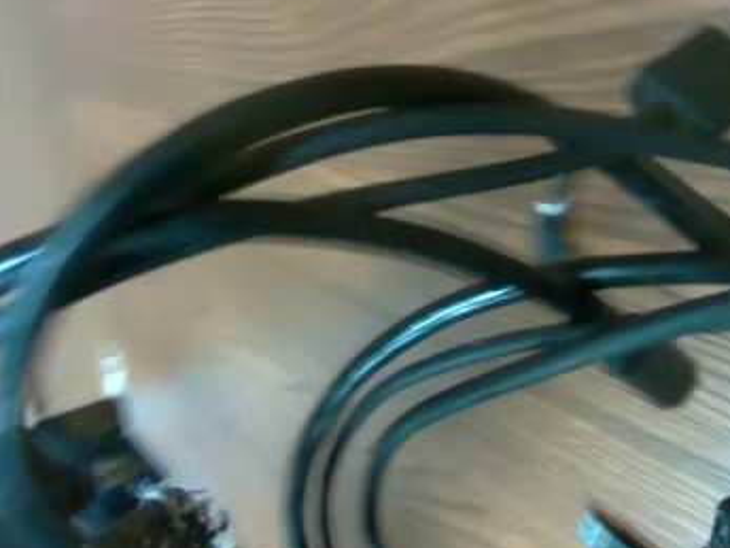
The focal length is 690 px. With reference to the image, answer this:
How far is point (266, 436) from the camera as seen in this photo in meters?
0.572

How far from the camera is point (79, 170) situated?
2.713 ft

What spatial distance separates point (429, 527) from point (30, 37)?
670mm

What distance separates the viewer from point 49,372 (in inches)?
35.00

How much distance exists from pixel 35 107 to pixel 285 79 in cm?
50.0

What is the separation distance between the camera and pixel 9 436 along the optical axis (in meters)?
0.100

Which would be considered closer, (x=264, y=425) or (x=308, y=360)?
(x=308, y=360)

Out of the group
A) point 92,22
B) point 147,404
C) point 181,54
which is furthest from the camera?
point 147,404

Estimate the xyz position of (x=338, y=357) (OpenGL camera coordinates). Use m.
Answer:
(-0.015, -0.053, -0.441)

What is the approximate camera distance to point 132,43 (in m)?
0.597

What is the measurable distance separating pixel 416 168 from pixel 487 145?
0.167 feet

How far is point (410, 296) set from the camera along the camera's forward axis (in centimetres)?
35.9

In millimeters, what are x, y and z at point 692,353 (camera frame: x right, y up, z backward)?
(116, -28, -229)

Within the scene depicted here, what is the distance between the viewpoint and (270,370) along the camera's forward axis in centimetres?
53.2

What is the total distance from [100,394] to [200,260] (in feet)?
1.398

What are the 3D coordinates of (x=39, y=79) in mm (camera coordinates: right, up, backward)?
(-344, 208, -794)

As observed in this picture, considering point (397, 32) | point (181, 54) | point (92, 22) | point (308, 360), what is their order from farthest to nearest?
point (92, 22) > point (181, 54) > point (308, 360) > point (397, 32)

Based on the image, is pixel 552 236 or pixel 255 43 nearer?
pixel 552 236

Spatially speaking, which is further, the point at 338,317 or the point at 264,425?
the point at 264,425

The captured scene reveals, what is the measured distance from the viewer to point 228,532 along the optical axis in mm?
724

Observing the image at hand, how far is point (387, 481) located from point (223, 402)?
25.1 centimetres

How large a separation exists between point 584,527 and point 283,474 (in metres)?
0.318

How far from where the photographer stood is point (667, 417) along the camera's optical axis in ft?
0.800
